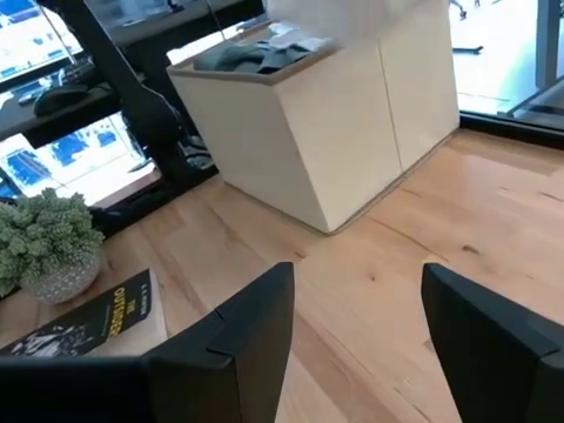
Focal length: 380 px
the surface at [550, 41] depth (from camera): 203.1cm
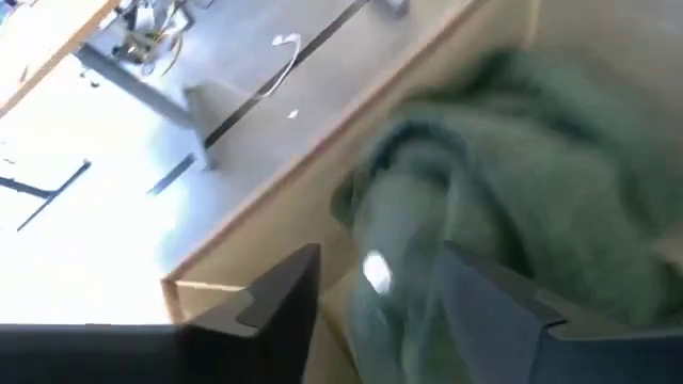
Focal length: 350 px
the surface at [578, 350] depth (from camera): 4.9cm
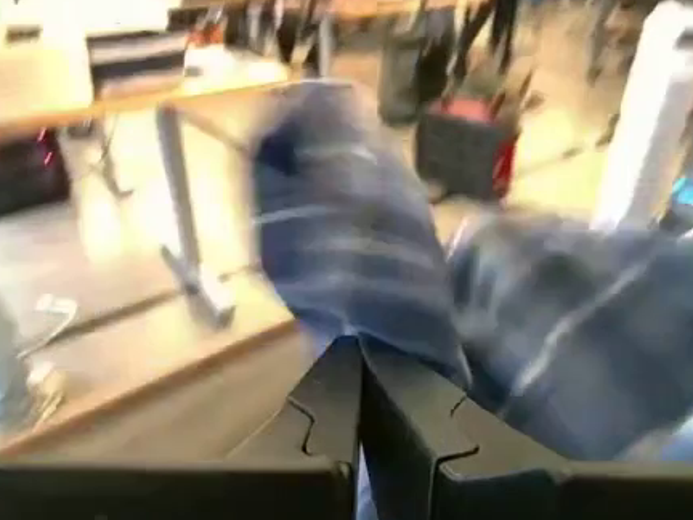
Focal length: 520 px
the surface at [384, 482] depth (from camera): 8.1cm
